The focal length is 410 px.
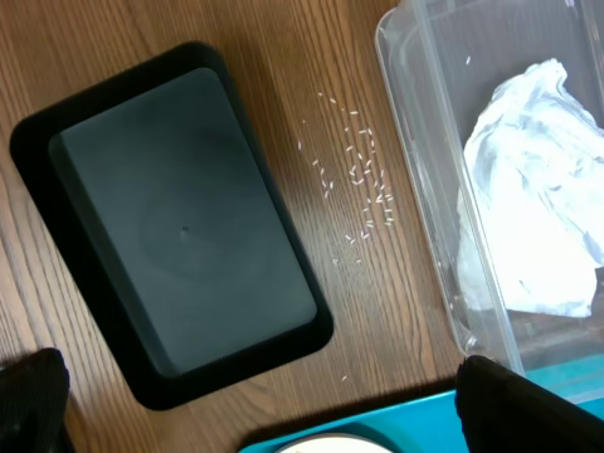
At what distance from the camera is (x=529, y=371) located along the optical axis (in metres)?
0.402

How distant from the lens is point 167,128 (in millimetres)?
350

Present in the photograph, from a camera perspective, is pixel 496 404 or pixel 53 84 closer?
pixel 496 404

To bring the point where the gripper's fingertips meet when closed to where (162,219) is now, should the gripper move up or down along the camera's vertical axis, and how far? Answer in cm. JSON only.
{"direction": "up", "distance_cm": 4.0}

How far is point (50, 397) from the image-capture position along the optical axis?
84 millimetres

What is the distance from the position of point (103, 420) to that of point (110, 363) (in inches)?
2.49

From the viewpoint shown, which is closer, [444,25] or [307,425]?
[444,25]

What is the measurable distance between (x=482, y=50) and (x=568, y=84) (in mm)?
79

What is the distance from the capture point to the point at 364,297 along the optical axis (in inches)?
15.27

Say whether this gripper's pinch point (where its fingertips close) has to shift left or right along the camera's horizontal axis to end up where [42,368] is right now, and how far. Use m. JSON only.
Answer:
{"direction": "left", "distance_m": 0.044}

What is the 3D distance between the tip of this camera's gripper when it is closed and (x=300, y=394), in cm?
33.0

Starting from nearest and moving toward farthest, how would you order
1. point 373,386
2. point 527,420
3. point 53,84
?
point 527,420, point 53,84, point 373,386

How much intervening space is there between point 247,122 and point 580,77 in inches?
11.22

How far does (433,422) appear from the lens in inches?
16.15

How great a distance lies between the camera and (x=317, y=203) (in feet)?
1.218

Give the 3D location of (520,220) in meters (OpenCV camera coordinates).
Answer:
(0.178, -0.005, 0.351)

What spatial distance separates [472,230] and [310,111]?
16.5 cm

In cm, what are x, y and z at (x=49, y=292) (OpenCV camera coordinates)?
(-23.9, 6.3, 36.6)

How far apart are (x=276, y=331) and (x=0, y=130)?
1.020ft

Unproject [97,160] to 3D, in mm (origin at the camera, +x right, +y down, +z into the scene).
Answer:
(-183, -59, 350)

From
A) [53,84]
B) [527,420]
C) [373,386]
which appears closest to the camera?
[527,420]

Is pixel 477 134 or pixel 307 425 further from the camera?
pixel 307 425

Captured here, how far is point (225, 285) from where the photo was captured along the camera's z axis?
37.5cm

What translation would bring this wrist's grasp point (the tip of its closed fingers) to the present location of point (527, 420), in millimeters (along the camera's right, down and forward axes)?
(49, 0, -20)

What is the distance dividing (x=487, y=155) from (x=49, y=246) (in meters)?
0.393

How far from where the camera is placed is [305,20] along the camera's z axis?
1.139 feet

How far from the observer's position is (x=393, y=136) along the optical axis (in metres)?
0.367
